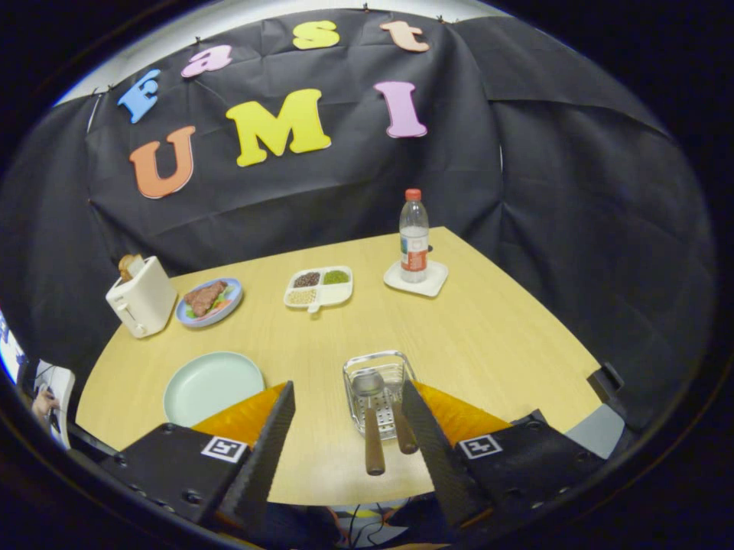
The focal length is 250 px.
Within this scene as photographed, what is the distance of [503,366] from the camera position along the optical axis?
32.0 cm

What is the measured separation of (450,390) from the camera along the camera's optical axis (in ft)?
0.98

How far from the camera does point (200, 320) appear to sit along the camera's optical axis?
1.515ft

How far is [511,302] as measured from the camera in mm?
448

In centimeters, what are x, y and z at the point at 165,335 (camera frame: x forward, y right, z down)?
(44.3, -50.4, 17.2)

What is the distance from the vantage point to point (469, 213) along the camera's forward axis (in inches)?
37.03

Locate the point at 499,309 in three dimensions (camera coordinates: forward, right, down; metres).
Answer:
(0.438, 0.267, 0.077)

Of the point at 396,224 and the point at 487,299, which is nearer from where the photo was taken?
the point at 487,299

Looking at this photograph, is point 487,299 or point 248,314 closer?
point 487,299

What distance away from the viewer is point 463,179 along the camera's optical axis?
34.02 inches

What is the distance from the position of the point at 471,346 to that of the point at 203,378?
1.553 feet

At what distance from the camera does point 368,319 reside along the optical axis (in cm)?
47.0

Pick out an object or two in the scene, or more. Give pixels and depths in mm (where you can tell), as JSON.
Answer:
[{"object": "white divided dish", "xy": [319, 289], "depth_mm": 560}, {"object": "pale green plate", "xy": [213, 385], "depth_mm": 318}, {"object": "cream toaster", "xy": [141, 301]}, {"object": "water bottle", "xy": [414, 238]}, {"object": "wire cutlery holder", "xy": [377, 390]}]

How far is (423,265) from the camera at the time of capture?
1.717 ft

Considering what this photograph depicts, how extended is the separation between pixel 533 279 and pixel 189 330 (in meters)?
1.19

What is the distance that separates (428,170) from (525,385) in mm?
882

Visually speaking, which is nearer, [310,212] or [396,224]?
[310,212]

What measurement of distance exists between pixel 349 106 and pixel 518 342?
953 millimetres
